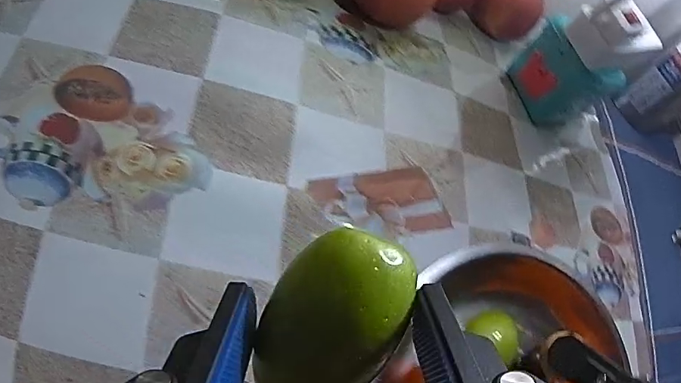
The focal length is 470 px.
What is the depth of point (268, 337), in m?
0.112
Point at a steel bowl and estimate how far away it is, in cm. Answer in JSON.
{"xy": [515, 279], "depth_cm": 30.2}
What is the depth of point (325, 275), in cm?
11.1
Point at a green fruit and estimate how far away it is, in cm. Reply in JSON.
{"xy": [339, 309], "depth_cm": 10.6}
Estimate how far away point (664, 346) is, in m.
0.359
